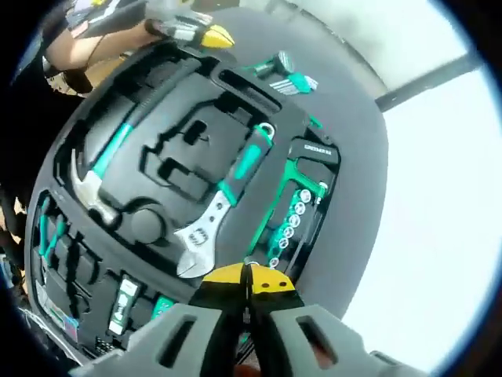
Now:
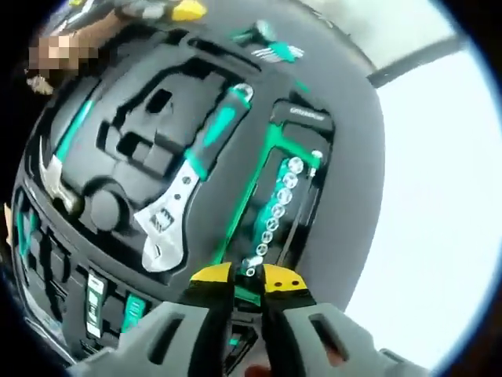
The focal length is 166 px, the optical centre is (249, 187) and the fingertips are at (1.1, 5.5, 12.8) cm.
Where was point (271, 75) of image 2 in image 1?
[290, 112]
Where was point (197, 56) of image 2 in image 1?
[228, 92]
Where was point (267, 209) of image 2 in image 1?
[280, 230]
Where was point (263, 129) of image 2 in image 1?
[281, 164]
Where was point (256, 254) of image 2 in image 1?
[269, 265]
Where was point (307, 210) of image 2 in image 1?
[311, 232]
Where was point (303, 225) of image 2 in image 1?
[307, 244]
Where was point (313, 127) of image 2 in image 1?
[322, 161]
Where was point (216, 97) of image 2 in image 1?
[245, 135]
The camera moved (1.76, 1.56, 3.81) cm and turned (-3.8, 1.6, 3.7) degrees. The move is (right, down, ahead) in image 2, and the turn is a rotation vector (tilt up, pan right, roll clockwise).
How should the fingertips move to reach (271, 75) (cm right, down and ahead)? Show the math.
Same point in image 1: (290, 112)
Lens distortion: too large to triangulate
Depth ~ 17.1 cm
Right of the camera ~ 2.7 cm
Down from the camera ~ -14.0 cm
From the fingertips = (right, down, depth) - fingertips = (2.7, -14.0, 17.1) - (1.1, 5.5, 12.8) = (1.6, -19.5, 4.3) cm
Between the fingers? no
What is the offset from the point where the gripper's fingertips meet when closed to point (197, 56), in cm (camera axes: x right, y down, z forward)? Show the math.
Same point in image 1: (228, 92)
Lens distortion: too large to triangulate
Depth ~ 13.9 cm
Right of the camera ~ -5.9 cm
Down from the camera ~ -14.9 cm
From the fingertips = (right, down, depth) - fingertips = (-5.9, -14.9, 13.9) - (1.1, 5.5, 12.8) = (-7.0, -20.4, 1.1) cm
Between the fingers? no
